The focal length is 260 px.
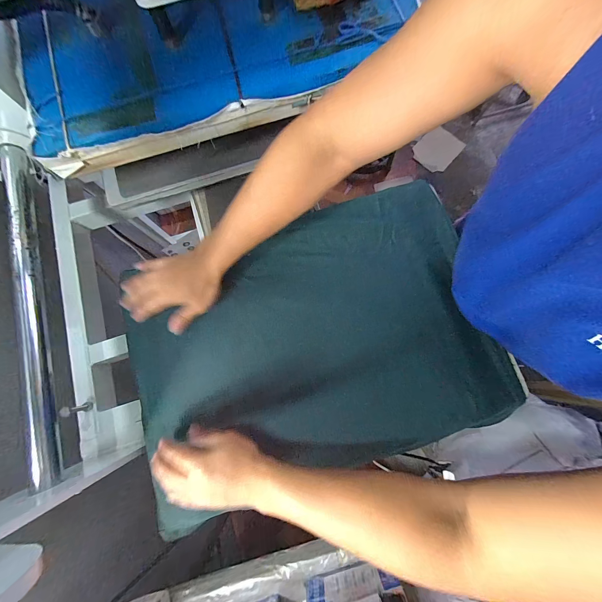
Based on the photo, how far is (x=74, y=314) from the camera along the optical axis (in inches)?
23.31

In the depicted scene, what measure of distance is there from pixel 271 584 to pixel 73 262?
79.0cm

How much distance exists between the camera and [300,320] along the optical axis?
0.435 metres

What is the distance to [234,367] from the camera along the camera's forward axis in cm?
42.1

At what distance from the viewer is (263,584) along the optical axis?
18.55 inches

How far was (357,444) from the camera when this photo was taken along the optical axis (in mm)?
388

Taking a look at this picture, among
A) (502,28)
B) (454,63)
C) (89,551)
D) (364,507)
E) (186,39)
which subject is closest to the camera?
(502,28)

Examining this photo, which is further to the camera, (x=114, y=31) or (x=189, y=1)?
(x=114, y=31)

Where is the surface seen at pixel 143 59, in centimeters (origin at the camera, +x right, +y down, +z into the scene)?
(-22.6, -34.7, 37.8)

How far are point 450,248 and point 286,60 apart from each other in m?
0.385

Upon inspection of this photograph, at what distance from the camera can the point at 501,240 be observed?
0.269 metres

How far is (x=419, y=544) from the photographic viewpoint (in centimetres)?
23.2

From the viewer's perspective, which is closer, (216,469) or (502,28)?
(502,28)

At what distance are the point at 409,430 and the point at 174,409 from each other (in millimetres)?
364

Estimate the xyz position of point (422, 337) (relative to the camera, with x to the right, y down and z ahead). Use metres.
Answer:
(0.199, 0.059, 0.431)

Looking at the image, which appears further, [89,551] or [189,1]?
[89,551]

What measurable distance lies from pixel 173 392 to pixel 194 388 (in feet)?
0.124

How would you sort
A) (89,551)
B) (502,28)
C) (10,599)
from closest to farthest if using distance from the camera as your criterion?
(10,599) → (502,28) → (89,551)

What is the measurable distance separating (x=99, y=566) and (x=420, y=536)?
689mm

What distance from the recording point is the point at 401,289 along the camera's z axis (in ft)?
1.437

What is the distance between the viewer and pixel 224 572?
1.669 feet

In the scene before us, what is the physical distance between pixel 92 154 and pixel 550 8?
1.655 feet

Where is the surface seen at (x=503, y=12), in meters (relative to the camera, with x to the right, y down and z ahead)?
(0.120, -0.171, 0.156)
